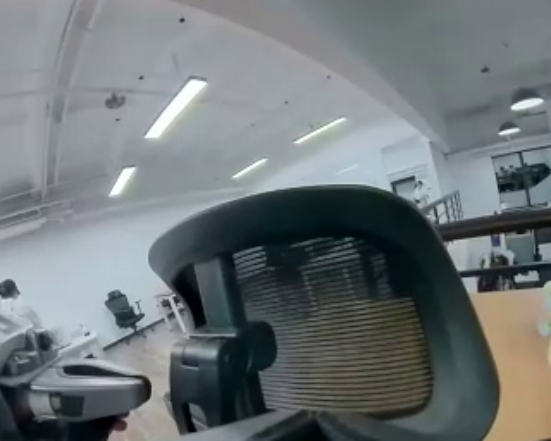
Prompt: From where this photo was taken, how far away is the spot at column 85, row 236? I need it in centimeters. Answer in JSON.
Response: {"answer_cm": 503.7}

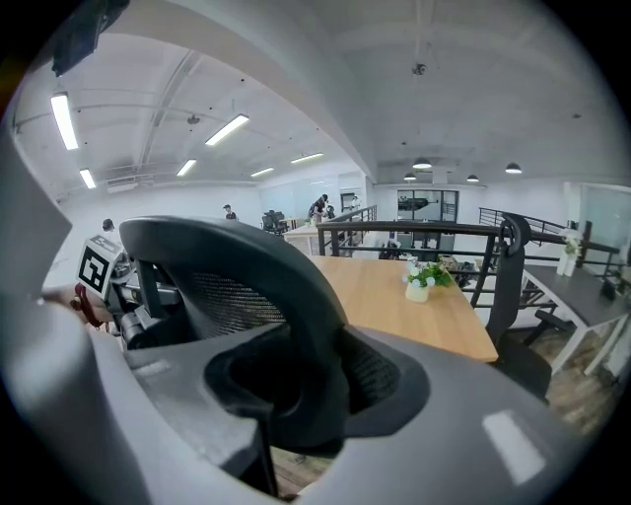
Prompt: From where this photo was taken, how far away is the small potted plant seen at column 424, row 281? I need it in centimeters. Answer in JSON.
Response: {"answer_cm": 53.3}

